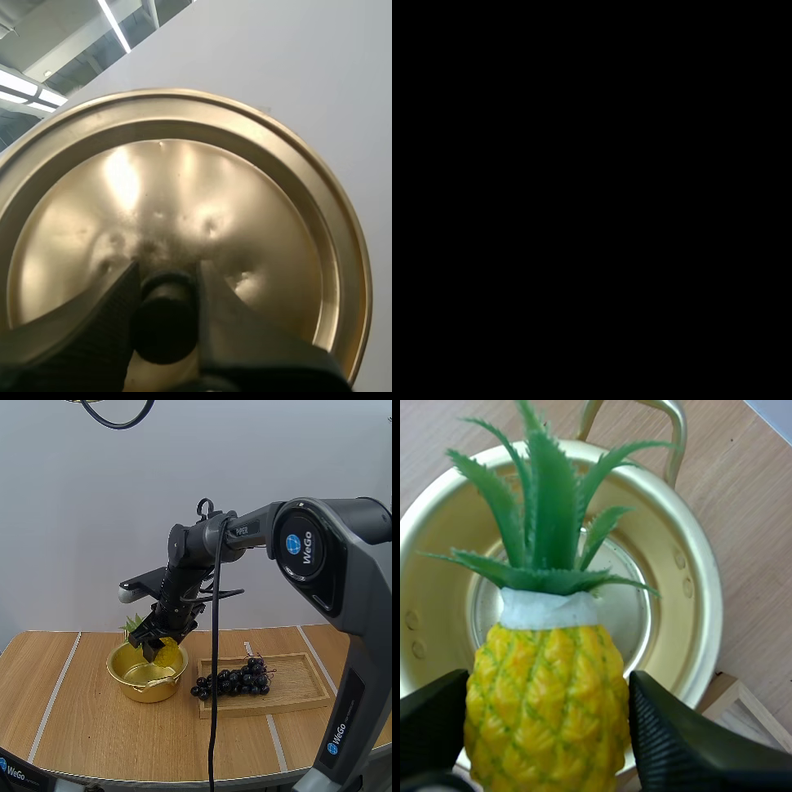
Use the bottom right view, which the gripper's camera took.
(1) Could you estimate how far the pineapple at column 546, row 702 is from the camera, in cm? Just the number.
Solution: 8.5
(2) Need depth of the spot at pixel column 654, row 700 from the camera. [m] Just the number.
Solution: 0.091
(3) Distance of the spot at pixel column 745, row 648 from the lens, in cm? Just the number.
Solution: 21.6
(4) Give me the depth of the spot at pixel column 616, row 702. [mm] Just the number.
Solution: 100
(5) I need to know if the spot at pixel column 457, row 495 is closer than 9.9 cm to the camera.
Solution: no
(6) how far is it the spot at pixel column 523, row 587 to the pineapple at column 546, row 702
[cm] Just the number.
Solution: 3.4
